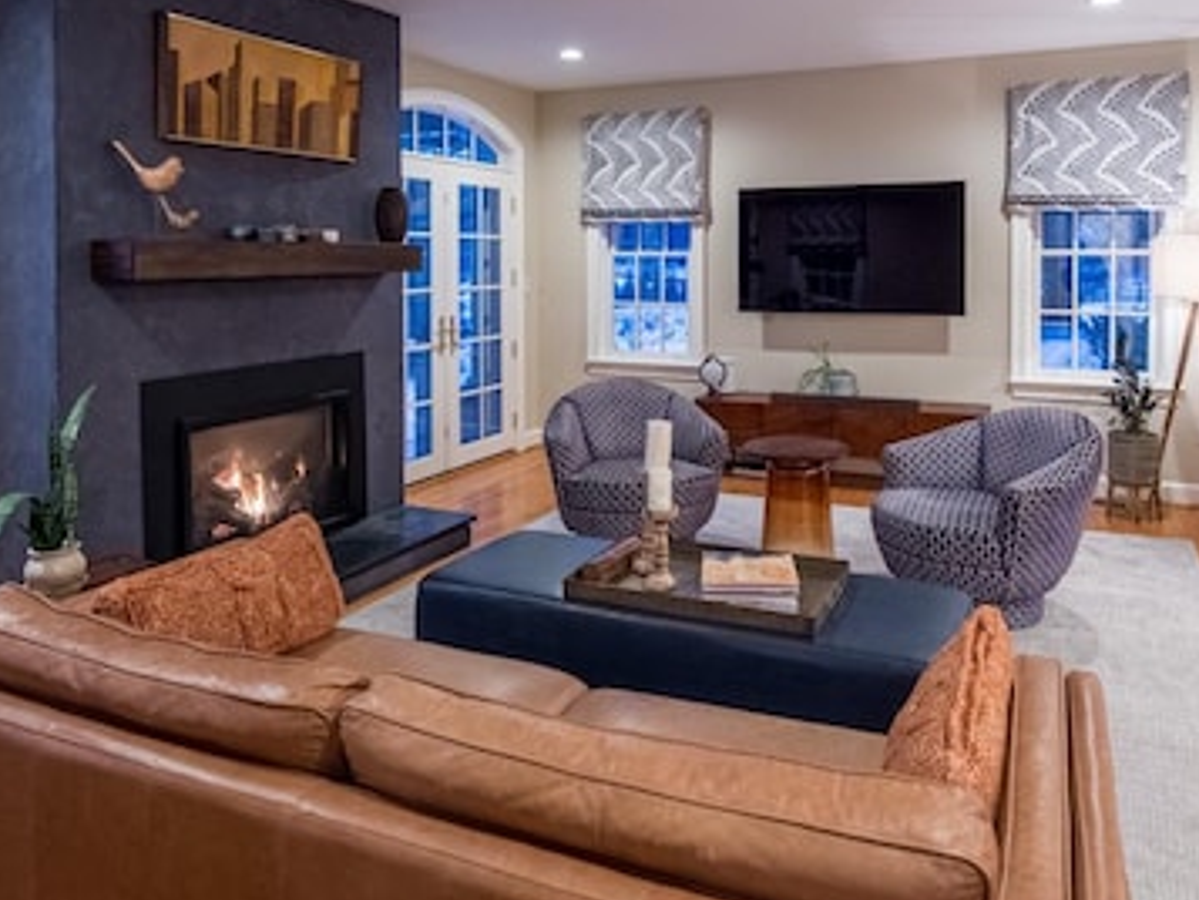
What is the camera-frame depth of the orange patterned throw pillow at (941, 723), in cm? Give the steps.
Edge pixels: (996, 607), (924, 780)
Real span parallel to the image plane ≈ 28.6 cm
Apparent span = √((996 − 924)² + (780 − 607)²) = 187 px
Focal length ≈ 980 px
Depth = focal length × real span / apparent span = 980 × 28.6 / 187 = 149.9 cm
